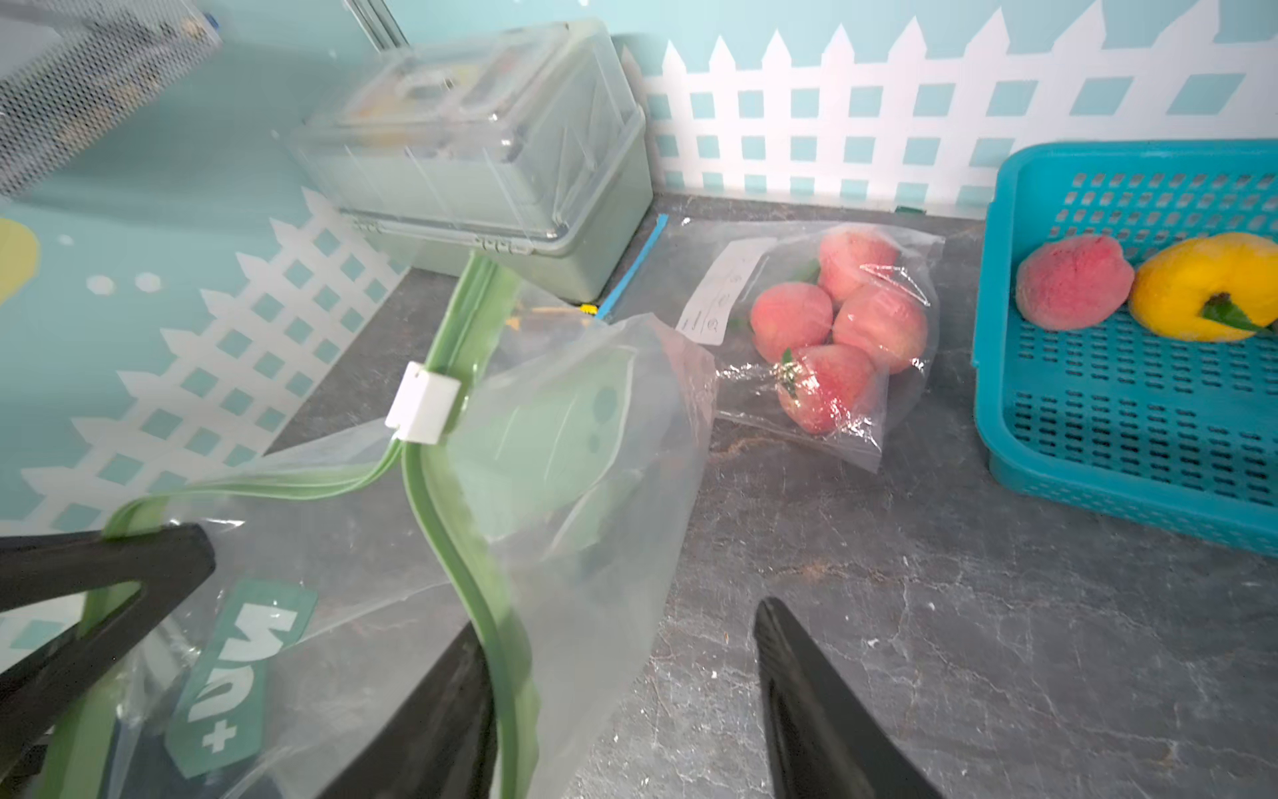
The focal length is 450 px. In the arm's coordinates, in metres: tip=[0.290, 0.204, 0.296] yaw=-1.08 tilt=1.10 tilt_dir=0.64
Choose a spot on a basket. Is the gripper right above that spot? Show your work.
Basket: at (986, 311)
Going straight down, the gripper lands at: (745, 703)
Error right in the picture ~ 0.196 m
Error up in the picture ~ 0.200 m
Picture right, in the arm's axes = (cos(yaw), sin(yaw)) = (cos(-1.08), sin(-1.08)) = (0.471, -0.882)
Picture up, in the arm's axes = (-sin(yaw), cos(yaw)) = (0.882, 0.471)
Move = error right * picture right + error up * picture up = 0.196 * (0.471, -0.882) + 0.200 * (0.882, 0.471) = (0.269, -0.079) m
New position = tip + move = (0.290, 0.204) + (0.269, -0.079) = (0.559, 0.125) m
Length of the move = sqrt(0.269**2 + (-0.079)**2) = 0.280 m
Lined up (within 0.02 m)? 0.280 >= 0.02, so no
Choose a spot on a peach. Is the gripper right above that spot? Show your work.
Peach: at (1073, 281)
Going straight down, the gripper lands at: (745, 703)
Error right in the picture ~ 0.282 m
Error up in the picture ~ 0.243 m
Picture right, in the arm's axes = (cos(yaw), sin(yaw)) = (cos(-1.08), sin(-1.08)) = (0.471, -0.882)
Picture up, in the arm's axes = (-sin(yaw), cos(yaw)) = (0.882, 0.471)
Move = error right * picture right + error up * picture up = 0.282 * (0.471, -0.882) + 0.243 * (0.882, 0.471) = (0.347, -0.134) m
New position = tip + move = (0.290, 0.204) + (0.347, -0.134) = (0.637, 0.070) m
Length of the move = sqrt(0.347**2 + (-0.134)**2) = 0.372 m
Lined up (within 0.02 m)? 0.372 >= 0.02, so no
